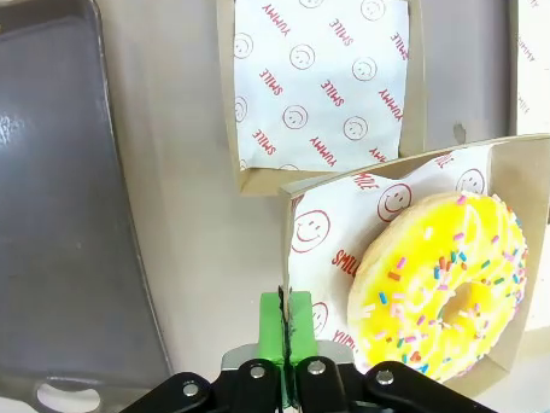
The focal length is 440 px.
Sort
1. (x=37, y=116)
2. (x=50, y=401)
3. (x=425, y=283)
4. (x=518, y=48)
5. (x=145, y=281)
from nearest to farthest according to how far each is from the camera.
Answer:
(x=425, y=283) → (x=518, y=48) → (x=37, y=116) → (x=145, y=281) → (x=50, y=401)

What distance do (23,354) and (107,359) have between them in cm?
10.9

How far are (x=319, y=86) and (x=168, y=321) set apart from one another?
0.24 m

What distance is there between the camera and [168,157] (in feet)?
1.06

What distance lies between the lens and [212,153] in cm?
32.2

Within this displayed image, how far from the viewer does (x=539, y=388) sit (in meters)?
0.41

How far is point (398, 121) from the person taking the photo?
0.31 meters

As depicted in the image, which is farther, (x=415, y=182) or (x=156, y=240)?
(x=156, y=240)

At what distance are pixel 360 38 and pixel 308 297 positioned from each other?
0.21 metres

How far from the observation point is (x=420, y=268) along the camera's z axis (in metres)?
0.16

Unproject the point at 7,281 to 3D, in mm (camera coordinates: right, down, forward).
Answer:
(-262, 77, 369)

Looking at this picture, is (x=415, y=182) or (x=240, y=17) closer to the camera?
(x=415, y=182)

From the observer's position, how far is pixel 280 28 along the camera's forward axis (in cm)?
28.7

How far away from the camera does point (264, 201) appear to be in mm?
333

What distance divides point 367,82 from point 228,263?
179mm

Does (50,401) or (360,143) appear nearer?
(360,143)

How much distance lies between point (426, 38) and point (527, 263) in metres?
0.18

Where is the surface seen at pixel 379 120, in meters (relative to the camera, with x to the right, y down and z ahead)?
(0.076, -0.063, 0.308)

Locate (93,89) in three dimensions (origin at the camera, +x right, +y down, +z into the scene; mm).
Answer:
(-138, -86, 303)

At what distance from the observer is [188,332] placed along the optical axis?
0.38m

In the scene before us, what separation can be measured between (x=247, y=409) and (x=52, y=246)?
325 mm

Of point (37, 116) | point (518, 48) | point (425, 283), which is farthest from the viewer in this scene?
point (37, 116)

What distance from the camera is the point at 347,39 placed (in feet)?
0.94
